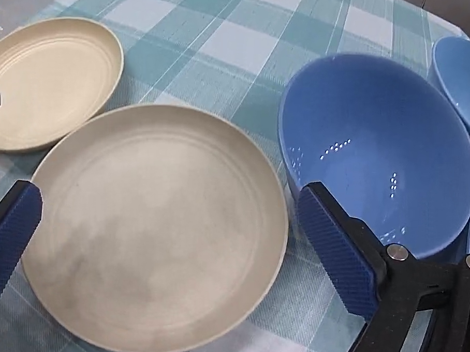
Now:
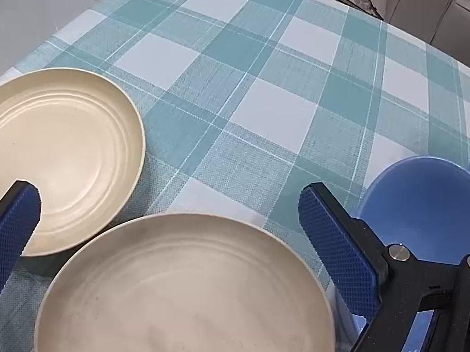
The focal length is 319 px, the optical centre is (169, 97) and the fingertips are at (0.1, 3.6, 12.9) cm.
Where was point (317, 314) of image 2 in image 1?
[273, 198]
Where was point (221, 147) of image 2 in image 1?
[190, 69]
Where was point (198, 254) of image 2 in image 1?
[165, 142]
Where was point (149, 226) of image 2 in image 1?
[124, 117]
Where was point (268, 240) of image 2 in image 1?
[227, 129]
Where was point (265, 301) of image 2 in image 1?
[225, 184]
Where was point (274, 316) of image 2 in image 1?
[234, 198]
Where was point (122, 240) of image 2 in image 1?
[100, 130]
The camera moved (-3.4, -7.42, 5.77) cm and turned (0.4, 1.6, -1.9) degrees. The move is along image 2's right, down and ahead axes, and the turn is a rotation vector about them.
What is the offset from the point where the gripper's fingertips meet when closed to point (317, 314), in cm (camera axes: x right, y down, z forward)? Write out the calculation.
Match in image 1: (273, 198)
Lens distortion: too large to triangulate
Depth by eye ≈ 16.4 cm
Right of the camera ≈ 10.2 cm
Down from the camera ≈ 15.0 cm
From the fingertips = (right, down, depth) - fingertips = (10.2, 15.0, 16.4) - (0.1, 3.6, 12.9) = (10.1, 11.4, 3.5) cm
If I closed now, would that point be between the fingertips? no
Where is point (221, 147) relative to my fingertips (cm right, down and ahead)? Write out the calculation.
Match in image 1: (190, 69)
Lens distortion: small
With the camera's turn undone = (190, 69) rotated by (-0.4, -1.6, 1.9) degrees = (182, 72)
Parallax in y = 72 - 147 = -75 px
Pixels from centre = 72 - 97 = -25 px
Depth = (focal length · move down - pixels from centre · move ahead) / parallax = (319 · (-7.42) - (-25) · 5.77) / (-75) = (-2366.98 - (-144.25)) / (-75) = -2222.73 / (-75) = 29.6 cm
Right of the camera = (x - centre x) · depth / focal length = (221 - 169) · 29.6 / 319 = 4.8 cm
Down from the camera = (y - centre y) · depth / focal length = (147 - 97) · 29.6 / 319 = 4.6 cm
From the fingertips = (right, down, depth) - fingertips = (4.8, 4.6, 29.6) - (0.1, 3.6, 12.9) = (4.7, 1.0, 16.7) cm
If I closed now, would that point be between the fingertips? no
